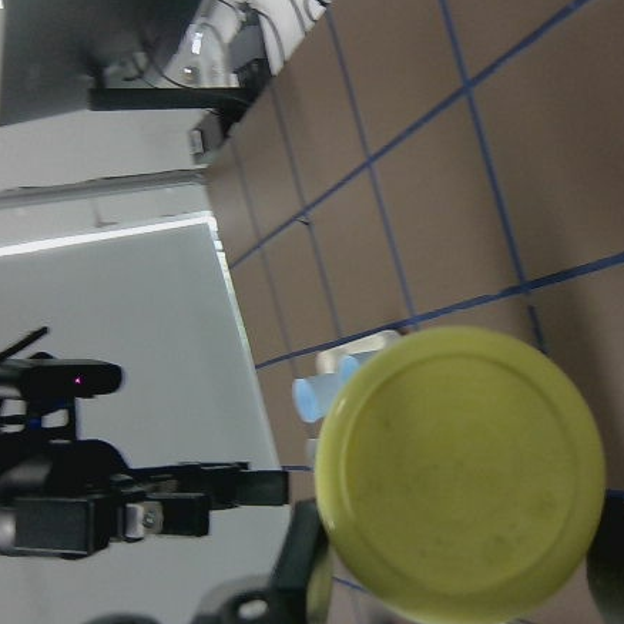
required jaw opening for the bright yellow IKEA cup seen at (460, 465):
5.8 centimeters
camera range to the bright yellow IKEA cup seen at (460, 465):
13.2 centimeters
